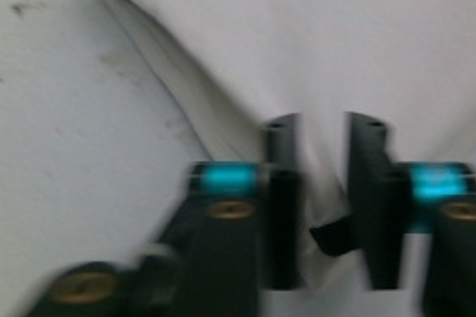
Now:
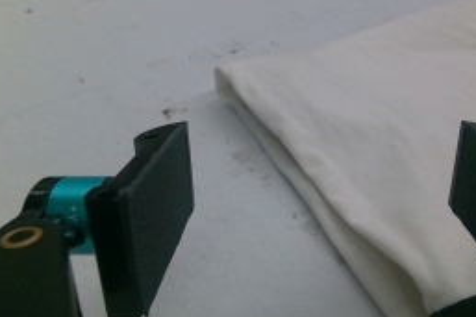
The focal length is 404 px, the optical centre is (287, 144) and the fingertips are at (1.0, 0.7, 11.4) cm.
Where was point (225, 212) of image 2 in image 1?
[82, 122]
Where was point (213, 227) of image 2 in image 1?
[66, 140]
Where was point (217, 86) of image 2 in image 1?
out of view
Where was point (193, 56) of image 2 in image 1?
out of view
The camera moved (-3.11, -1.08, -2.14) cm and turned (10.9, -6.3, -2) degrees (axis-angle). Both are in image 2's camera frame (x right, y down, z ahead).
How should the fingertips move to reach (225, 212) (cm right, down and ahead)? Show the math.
In image 1: (82, 122)
Lens distortion: small
With the camera's turn undone = (82, 122) rotated by (-10.9, 6.3, 2) degrees = (134, 192)
Shift in x = 134 - 225 = -91 px
Pixels from centre = 134 - 287 = -153 px
Depth = (focal length * move right - pixels from centre * move ahead) / shift = (404 * (-3.11) - (-153) * (-2.14)) / (-91) = (-1256.44 - 327.42) / (-91) = -1583.86 / (-91) = 17.4 cm
Right of the camera = (x - centre x) * depth / focal length = (225 - 287) * 17.4 / 404 = -2.7 cm
Down from the camera = (y - centre y) * depth / focal length = (212 - 144) * 17.4 / 404 = 2.9 cm
Offset = (right, down, depth) - fingertips = (-2.7, 2.9, 17.4) - (1.0, 0.7, 11.4) = (-3.7, 2.2, 6.0) cm
Between the fingers? no
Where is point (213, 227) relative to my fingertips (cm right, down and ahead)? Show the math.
In image 1: (66, 140)
Lens distortion: small
With the camera's turn undone = (66, 140) rotated by (-10.9, 6.3, 2) degrees = (117, 209)
Shift in x = 117 - 213 = -96 px
Pixels from centre = 117 - 287 = -170 px
Depth = (focal length * move right - pixels from centre * move ahead) / shift = (404 * (-3.11) - (-170) * (-2.14)) / (-96) = (-1256.44 - 363.8) / (-96) = -1620.24 / (-96) = 16.9 cm
Right of the camera = (x - centre x) * depth / focal length = (213 - 287) * 16.9 / 404 = -3.1 cm
Down from the camera = (y - centre y) * depth / focal length = (227 - 144) * 16.9 / 404 = 3.5 cm
Offset = (right, down, depth) - fingertips = (-3.1, 3.5, 16.9) - (1.0, 0.7, 11.4) = (-4.1, 2.8, 5.5) cm
Between the fingers? no
